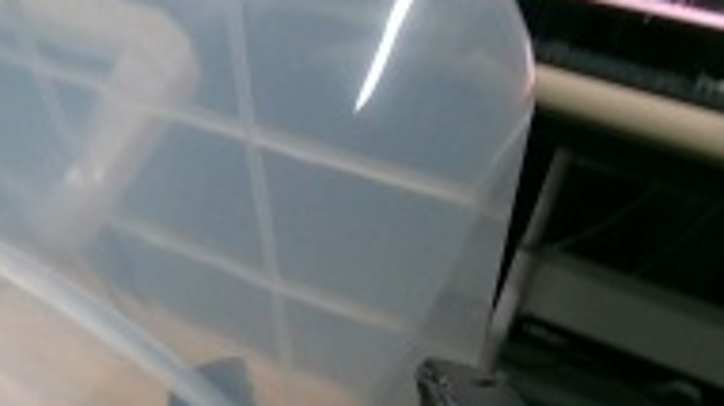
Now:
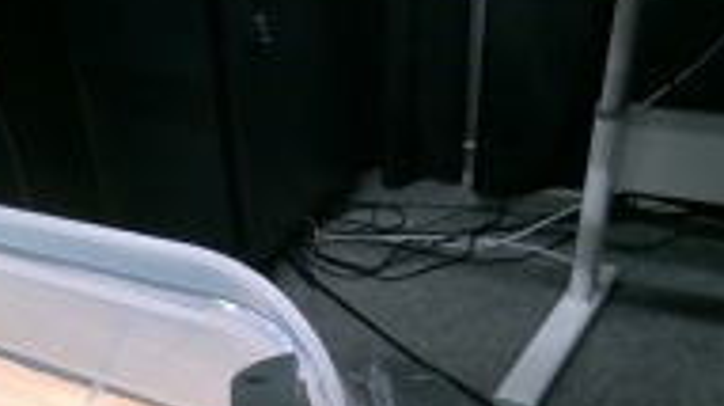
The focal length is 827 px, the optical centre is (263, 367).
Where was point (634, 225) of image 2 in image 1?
[526, 346]
